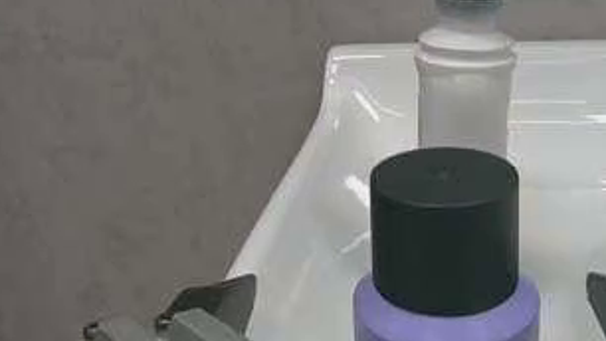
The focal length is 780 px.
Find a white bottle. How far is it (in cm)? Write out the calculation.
Position in the image: (466, 58)
Opposite edges: (417, 53), (513, 62)
Size in the image = √((513 - 417)² + (62 - 53)²) = 96 px
Physical size ≈ 3.6 cm
Depth = focal length · physical size / size in the image = 780 · 3.6 / 96 = 29.2 cm
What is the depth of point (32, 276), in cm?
61.4
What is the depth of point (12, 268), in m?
0.613
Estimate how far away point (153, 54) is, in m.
0.541
